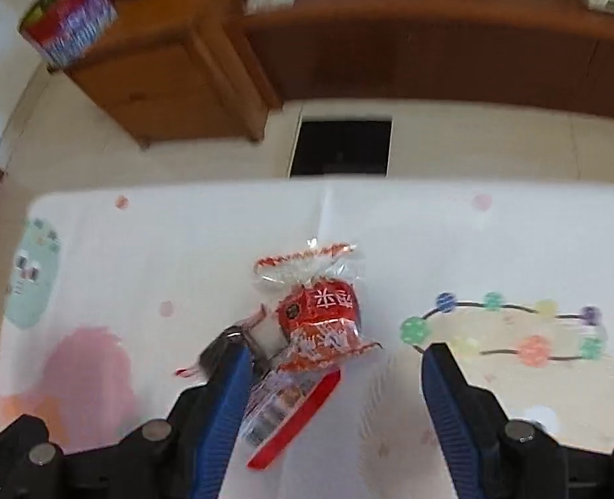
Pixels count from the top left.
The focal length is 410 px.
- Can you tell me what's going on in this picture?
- A robot gripper is held over a table with a white patterned covering, where a few small wrapped packets lie in a cluster, with wooden furniture and a pale tiled floor behind.
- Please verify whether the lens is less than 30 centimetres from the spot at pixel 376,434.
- yes
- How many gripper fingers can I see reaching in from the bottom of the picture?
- There are two gripper fingers.
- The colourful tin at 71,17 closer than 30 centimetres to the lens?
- no
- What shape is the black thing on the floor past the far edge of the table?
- Roughly rectangular.
